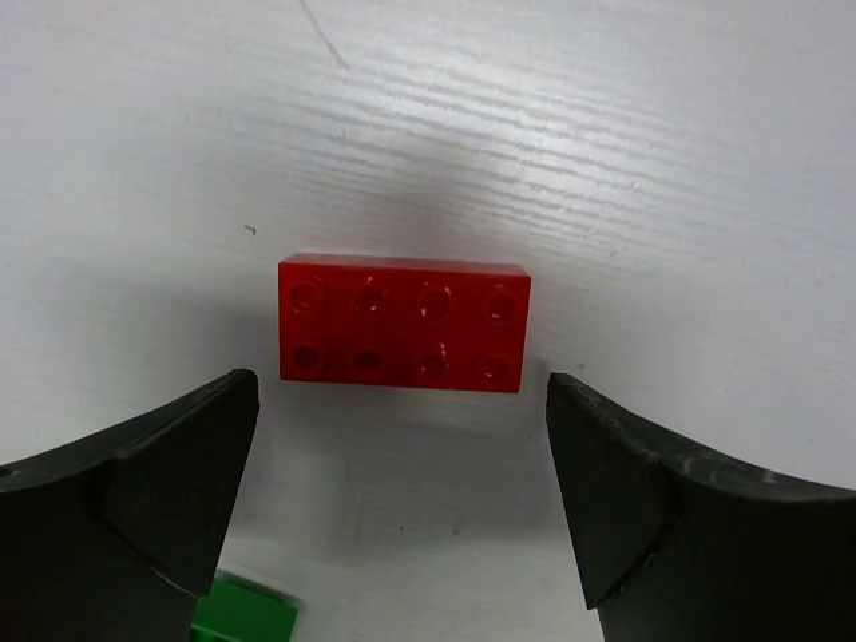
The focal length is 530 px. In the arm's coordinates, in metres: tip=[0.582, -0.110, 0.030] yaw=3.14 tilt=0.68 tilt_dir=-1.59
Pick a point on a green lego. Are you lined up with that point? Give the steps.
Green lego: pixel (236, 614)
Spot straight below the gripper: (399, 385)
Offset right in the picture ≈ -0.053 m
Offset up in the picture ≈ -0.076 m
Picture right, in the arm's axes = (cos(yaw), sin(yaw)) = (cos(3.14), sin(3.14)) = (-1.000, 0.002)
Picture up, in the arm's axes = (-sin(yaw), cos(yaw)) = (-0.002, -1.000)
Move = offset right · picture right + offset up · picture up = -0.053 · (-1.000, 0.002) + (-0.076) · (-0.002, -1.000) = (0.053, 0.076) m
New position = tip + move = (0.582, -0.110) + (0.053, 0.076) = (0.635, -0.034) m
Distance to move = √(0.053² + 0.076²) = 0.093 m
Lined up (within 0.02 m)? 0.093 ≥ 0.02, so no
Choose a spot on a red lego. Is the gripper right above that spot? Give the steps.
Red lego: pixel (364, 320)
Spot straight below the gripper: (399, 385)
Offset right in the picture ≈ -0.008 m
Offset up in the picture ≈ 0.021 m
Picture right, in the arm's axes = (cos(yaw), sin(yaw)) = (cos(3.14), sin(3.14)) = (-1.000, 0.002)
Picture up, in the arm's axes = (-sin(yaw), cos(yaw)) = (-0.002, -1.000)
Move = offset right · picture right + offset up · picture up = -0.008 · (-1.000, 0.002) + 0.021 · (-0.002, -1.000) = (0.008, -0.021) m
New position = tip + move = (0.582, -0.110) + (0.008, -0.021) = (0.590, -0.131) m
Distance to move = √(0.008² + (-0.021)²) = 0.022 m
Lined up (within 0.02 m)? 0.022 ≥ 0.02, so no
